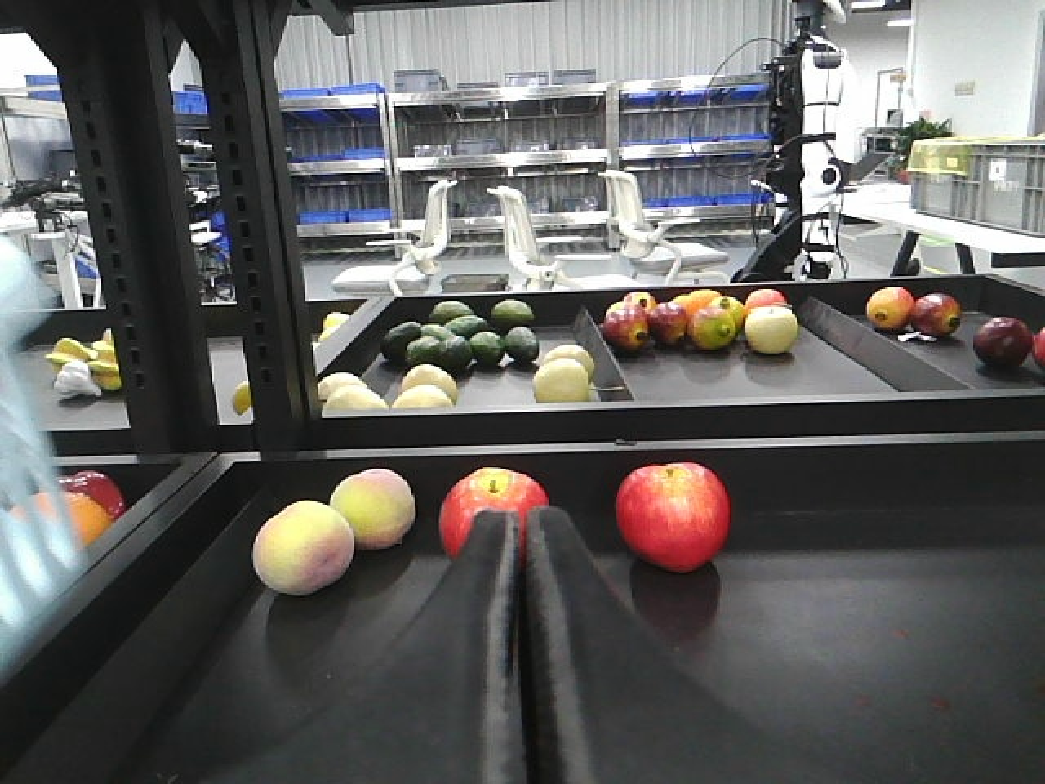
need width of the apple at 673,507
roughly 9.7 cm
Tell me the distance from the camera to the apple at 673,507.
roughly 67.4 cm
